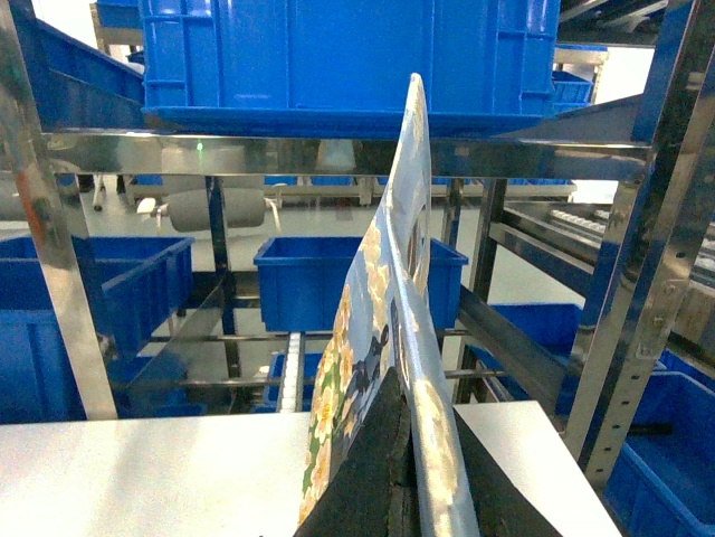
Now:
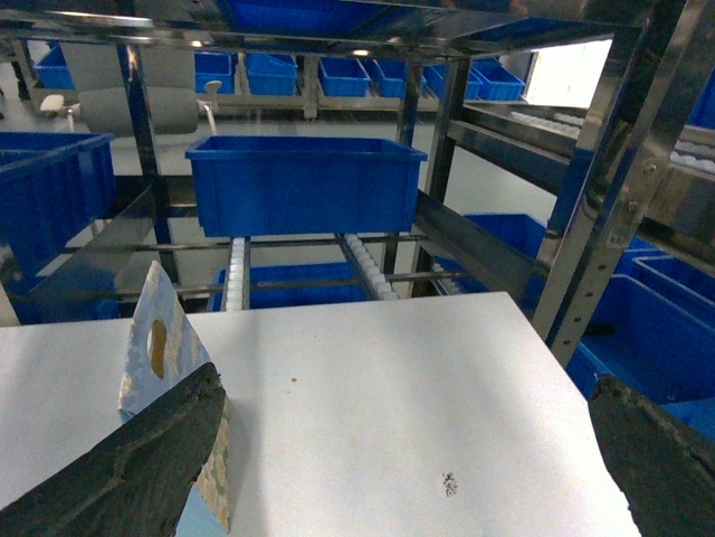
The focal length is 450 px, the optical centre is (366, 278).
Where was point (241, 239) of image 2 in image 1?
[298, 334]
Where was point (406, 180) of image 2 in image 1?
[448, 282]
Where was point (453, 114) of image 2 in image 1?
[494, 215]
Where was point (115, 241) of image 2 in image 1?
[190, 332]
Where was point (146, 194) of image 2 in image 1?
[218, 289]
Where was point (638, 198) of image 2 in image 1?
[662, 314]
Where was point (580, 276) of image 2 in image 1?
[614, 385]
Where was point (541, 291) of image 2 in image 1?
[573, 399]
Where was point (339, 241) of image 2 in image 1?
hidden
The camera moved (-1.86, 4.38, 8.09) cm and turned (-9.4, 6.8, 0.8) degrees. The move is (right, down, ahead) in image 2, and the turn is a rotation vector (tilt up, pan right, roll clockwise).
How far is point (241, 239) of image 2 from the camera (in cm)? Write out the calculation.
In image 1: (298, 334)
Lens distortion: small
Without the rotation = (298, 334) rotated by (9.4, -6.8, -0.8) degrees = (243, 262)
Parallax in y = 262 - 239 = 23 px
Pixels from centre = 262 - 278 = -16 px
Depth = (focal length × move down - pixels from centre × move ahead) / parallax = (450 × 4.38 - (-16) × 8.09) / 23 = (1971 - (-129.44)) / 23 = 2100.44 / 23 = 91.3 cm
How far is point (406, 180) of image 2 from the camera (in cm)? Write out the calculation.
In image 1: (448, 282)
Lens distortion: small
Without the rotation = (448, 282) rotated by (9.4, -6.8, -0.8) degrees = (394, 207)
Parallax in y = 207 - 180 = 27 px
Pixels from centre = 207 - 278 = -71 px
Depth = (focal length × move down - pixels from centre × move ahead) / parallax = (450 × 4.38 - (-71) × 8.09) / 27 = (1971 - (-574.39)) / 27 = 2545.39 / 27 = 94.3 cm
